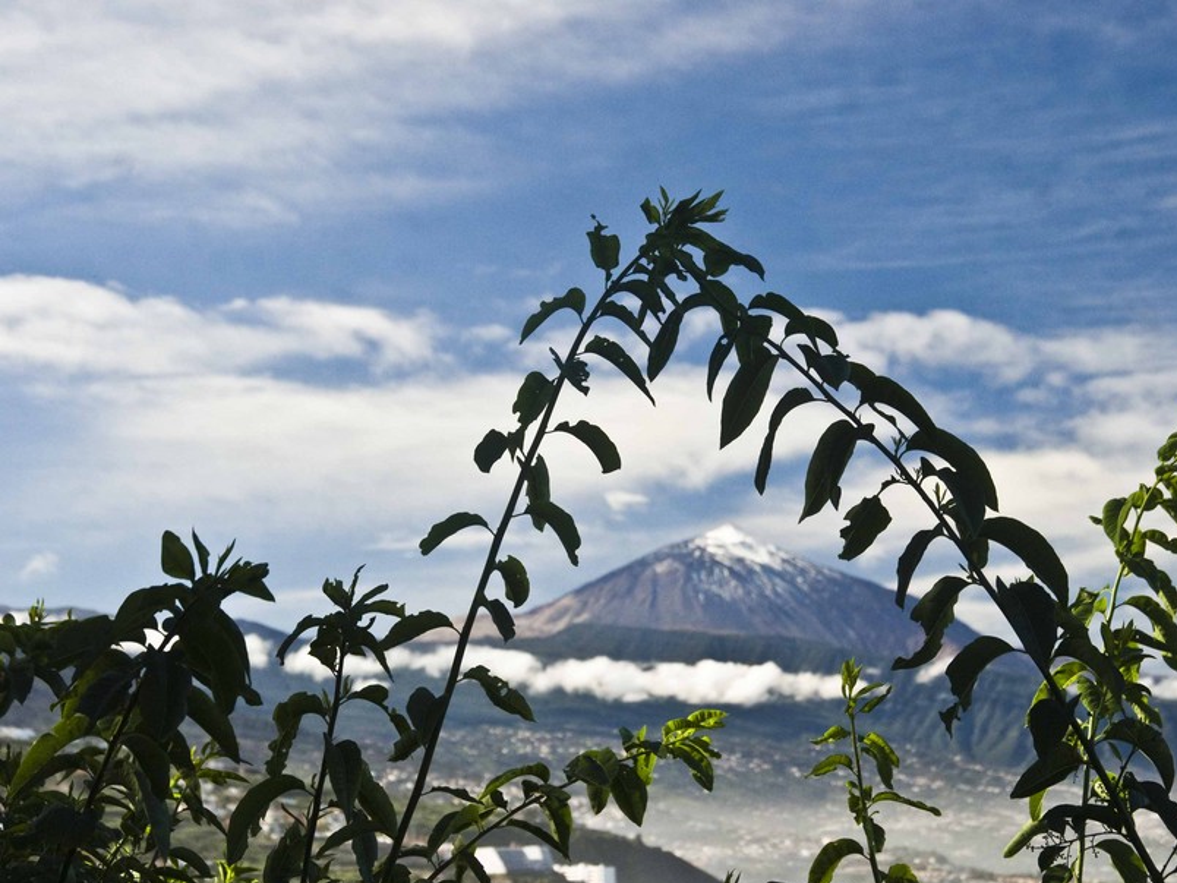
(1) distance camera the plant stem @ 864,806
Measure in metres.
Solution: 1.358 metres
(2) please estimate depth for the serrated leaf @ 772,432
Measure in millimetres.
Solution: 1332 millimetres
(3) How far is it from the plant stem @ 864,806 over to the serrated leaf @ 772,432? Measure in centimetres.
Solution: 27.5 centimetres
